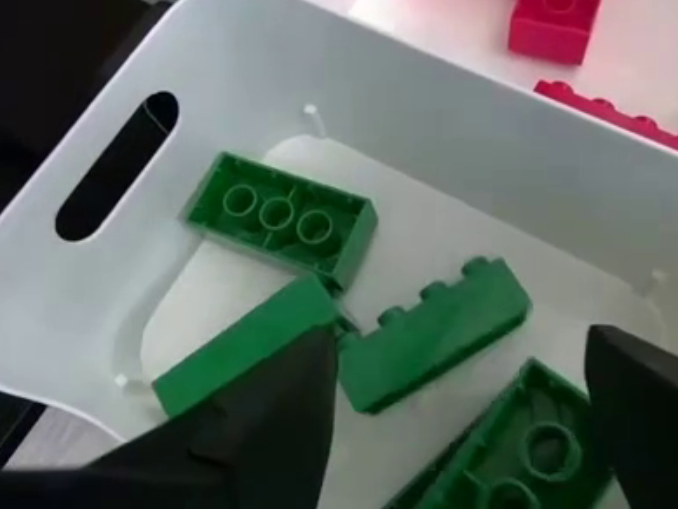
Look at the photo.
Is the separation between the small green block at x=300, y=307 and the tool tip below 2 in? no
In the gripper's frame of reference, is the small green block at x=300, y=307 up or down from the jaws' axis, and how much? down by 1.1 in
